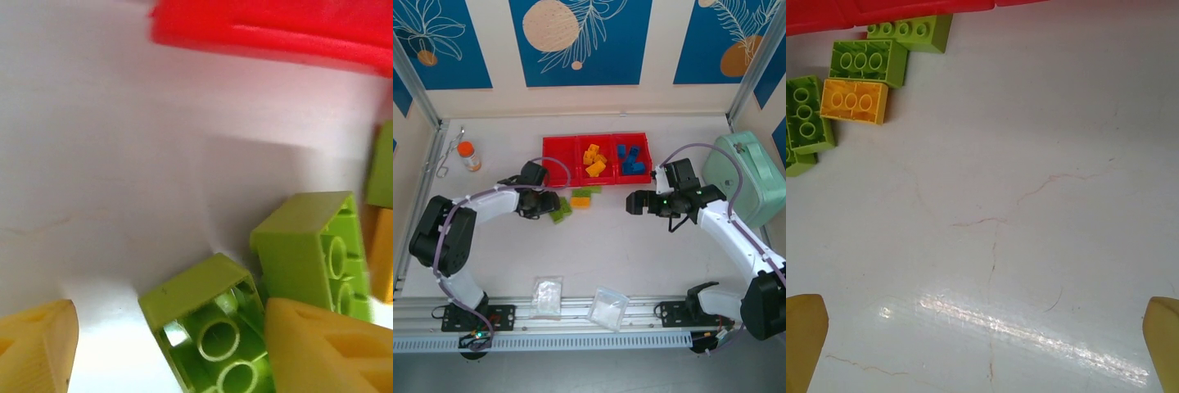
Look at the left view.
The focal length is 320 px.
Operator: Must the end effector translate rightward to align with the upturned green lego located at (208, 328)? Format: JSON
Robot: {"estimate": true}
